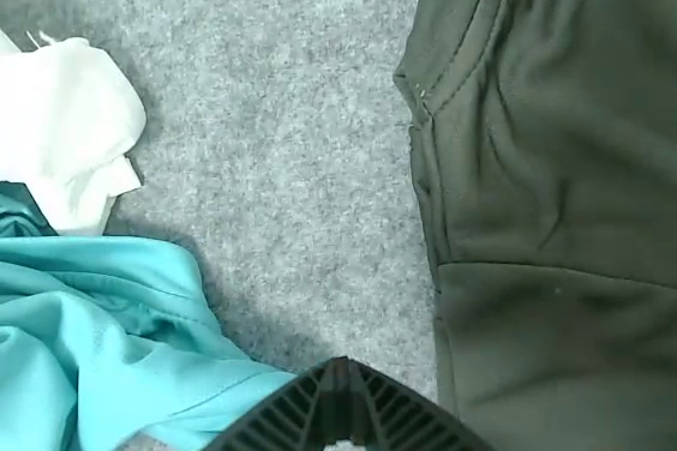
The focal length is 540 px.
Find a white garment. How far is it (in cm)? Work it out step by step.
Pixel: (66, 125)
Edges: (73, 37), (73, 233)
Span in pixels = 233 - 37 = 196 px
Physical span ≈ 7.0 cm
Distance from the camera = focal length * physical span / span in pixels = 540 * 7.0 / 196 = 19.3 cm
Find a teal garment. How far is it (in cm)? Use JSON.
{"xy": [84, 340], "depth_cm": 17.2}
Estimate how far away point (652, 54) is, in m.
0.183
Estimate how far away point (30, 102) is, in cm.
17.9
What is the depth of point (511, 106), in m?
0.190
